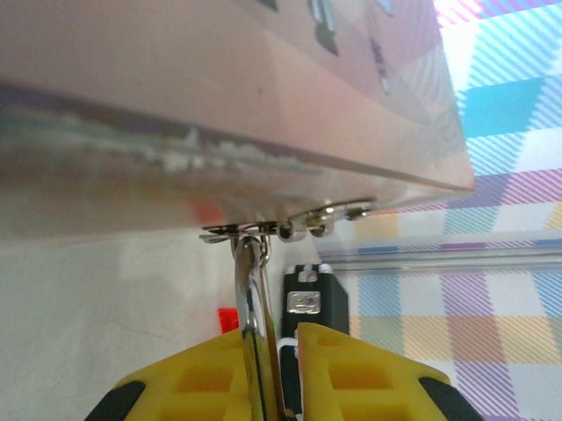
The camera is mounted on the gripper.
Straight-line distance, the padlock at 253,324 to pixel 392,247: 30 inches.
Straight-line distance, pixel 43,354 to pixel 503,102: 21 inches.
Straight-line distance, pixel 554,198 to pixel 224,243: 23 inches.
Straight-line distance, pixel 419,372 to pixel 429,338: 28 inches.
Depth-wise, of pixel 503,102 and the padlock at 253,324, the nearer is the padlock at 253,324.
